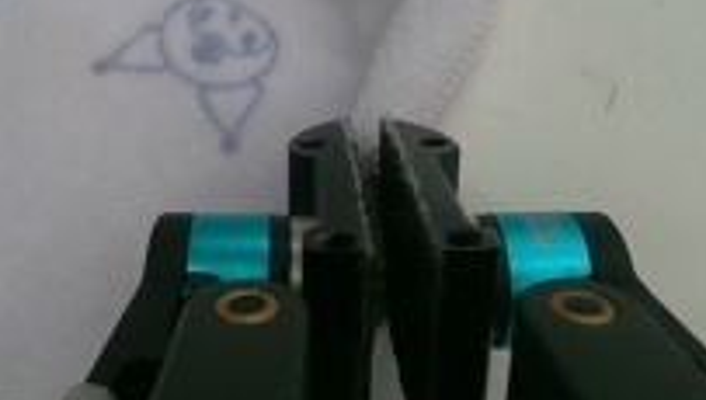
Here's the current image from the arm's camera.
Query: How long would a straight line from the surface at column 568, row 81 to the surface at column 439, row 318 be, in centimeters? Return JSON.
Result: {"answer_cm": 6.4}
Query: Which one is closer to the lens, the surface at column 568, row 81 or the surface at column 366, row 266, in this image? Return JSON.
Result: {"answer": "surface at column 366, row 266"}
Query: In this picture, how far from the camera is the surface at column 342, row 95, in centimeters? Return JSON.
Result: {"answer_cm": 11.5}
